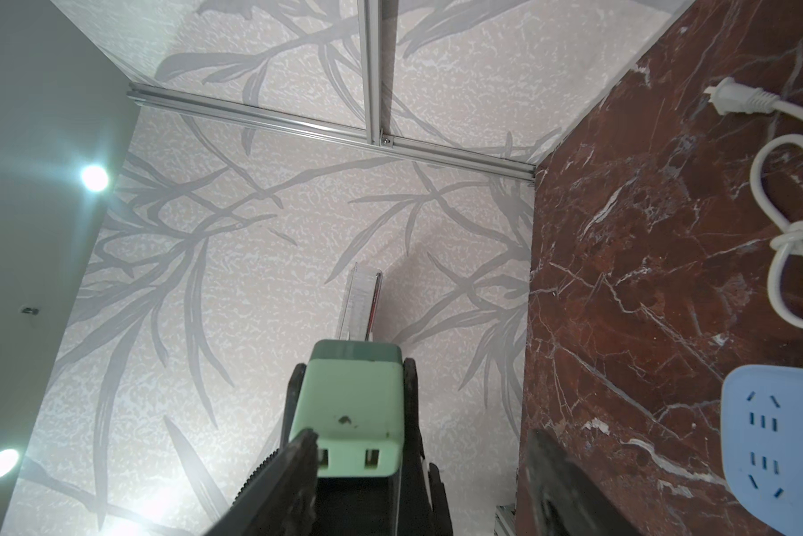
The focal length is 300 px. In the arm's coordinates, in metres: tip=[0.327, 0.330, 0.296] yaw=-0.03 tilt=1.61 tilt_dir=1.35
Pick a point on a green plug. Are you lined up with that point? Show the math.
Green plug: pixel (350, 403)
Spot straight below the gripper: right of the picture
Error right in the picture ≈ -0.006 m
Error up in the picture ≈ 0.019 m
Picture right, in the arm's axes = (cos(yaw), sin(yaw)) = (cos(-0.03), sin(-0.03)) = (1.000, -0.030)
Picture up, in the arm's axes = (-sin(yaw), cos(yaw)) = (0.030, 1.000)
Move = error right × picture right + error up × picture up = -0.006 × (1.000, -0.030) + 0.019 × (0.030, 1.000) = (-0.005, 0.019) m
Goal = tip + move = (0.327, 0.330) + (-0.005, 0.019) = (0.322, 0.349) m
Distance to move = √((-0.005)² + 0.019²) = 0.01965 m
Lined up (within 0.02 m)? 0.01965 < 0.02, so yes
